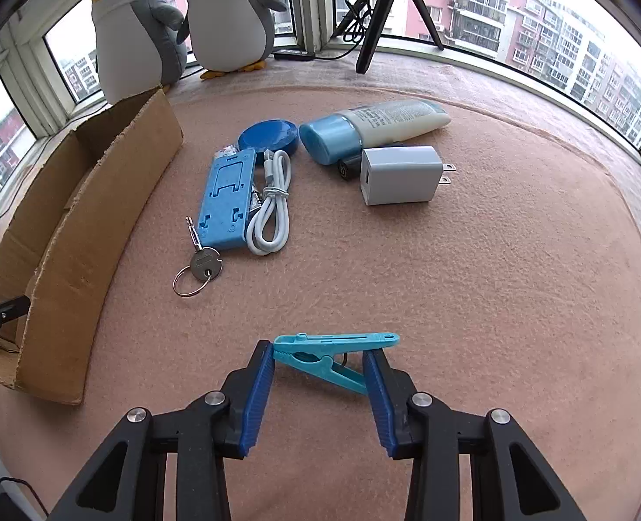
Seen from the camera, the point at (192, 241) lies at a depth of 167 mm.
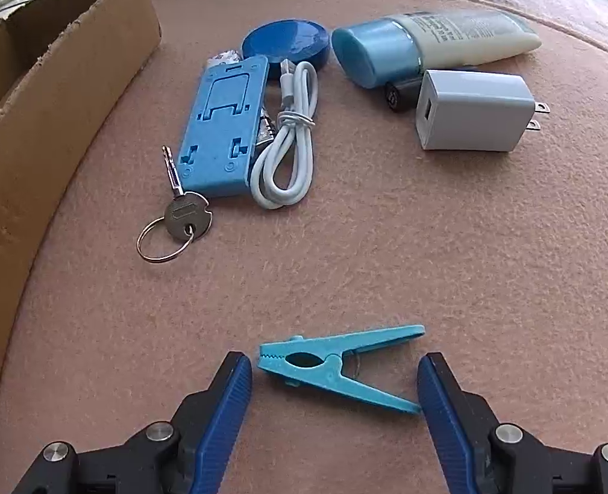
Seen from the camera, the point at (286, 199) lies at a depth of 147 mm.
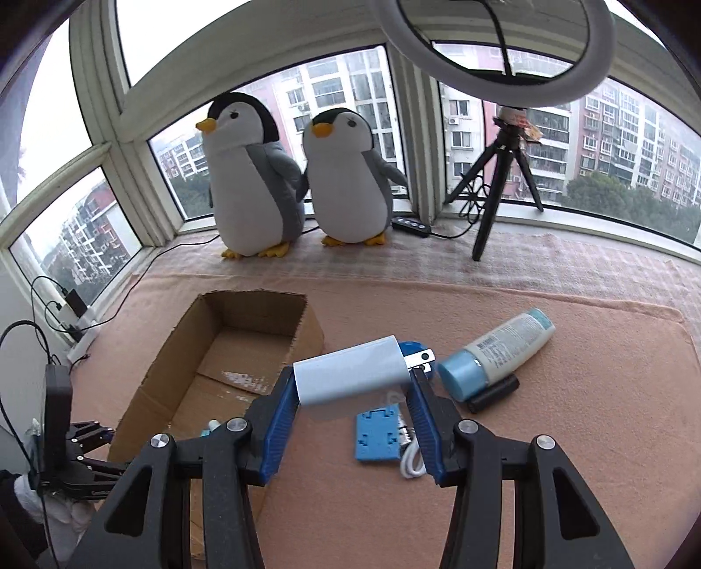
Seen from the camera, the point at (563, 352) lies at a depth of 222 mm.
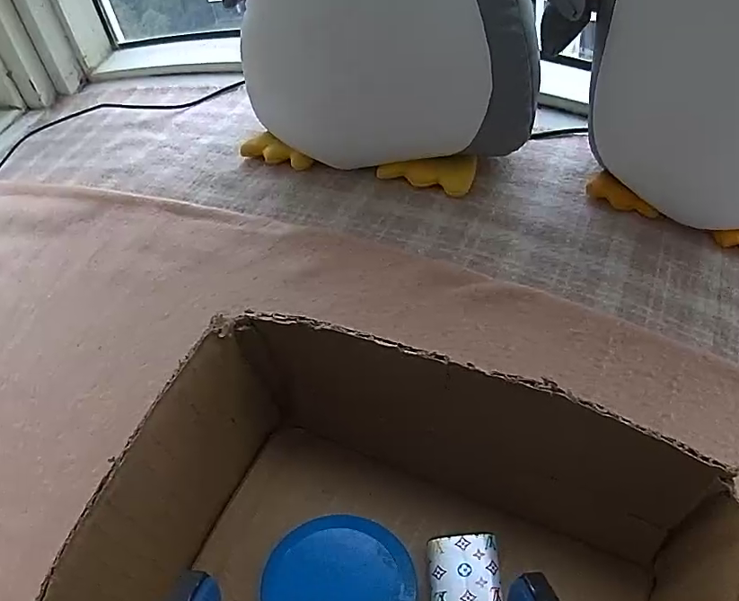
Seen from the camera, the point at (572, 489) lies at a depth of 151 mm.
